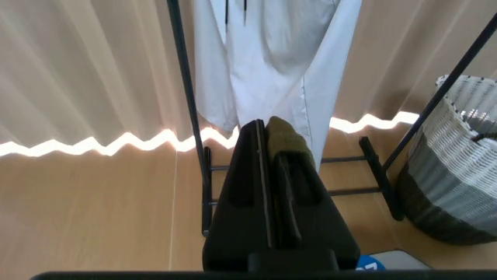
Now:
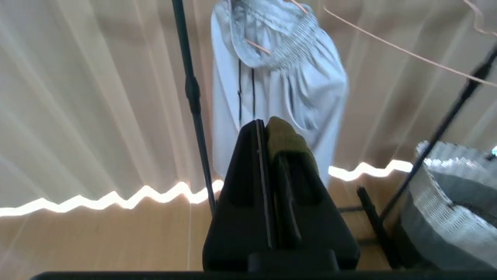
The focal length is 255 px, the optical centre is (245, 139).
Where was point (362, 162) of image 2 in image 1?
[367, 114]
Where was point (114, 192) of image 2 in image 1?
[92, 138]
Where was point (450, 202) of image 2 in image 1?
[475, 135]
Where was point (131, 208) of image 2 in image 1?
[111, 154]
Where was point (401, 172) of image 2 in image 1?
[407, 124]
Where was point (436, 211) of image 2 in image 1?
[456, 148]
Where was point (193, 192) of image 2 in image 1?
[180, 140]
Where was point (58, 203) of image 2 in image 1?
[29, 147]
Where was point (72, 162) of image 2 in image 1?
[37, 96]
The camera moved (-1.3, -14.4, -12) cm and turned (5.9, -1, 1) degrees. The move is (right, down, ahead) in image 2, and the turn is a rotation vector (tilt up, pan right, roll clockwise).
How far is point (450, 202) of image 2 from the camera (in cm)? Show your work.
Same point in image 1: (475, 135)
Lens distortion: small
Corrected for the turn = (475, 135) rotated by (-5.9, 1, -1) degrees = (484, 157)
Parallax in y = 157 - 202 = -45 px
Pixels from centre = 157 - 139 = 18 px
Depth = (focal length · move down - pixels from centre · move ahead) / parallax = (255 · (-14.4) - 18 · (-12)) / (-45) = (-3672 - (-216)) / (-45) = -3456 / (-45) = 76.8 cm
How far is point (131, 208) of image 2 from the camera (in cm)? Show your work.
Same point in image 1: (111, 154)
Lens distortion: small
Corrected for the turn = (111, 154) rotated by (-5.9, 1, -1) degrees = (116, 183)
Parallax in y = 183 - 208 = -25 px
Pixels from centre = 183 - 139 = 44 px
Depth = (focal length · move down - pixels from centre · move ahead) / parallax = (255 · (-14.4) - 44 · (-12)) / (-25) = (-3672 - (-528)) / (-25) = -3144 / (-25) = 125.8 cm
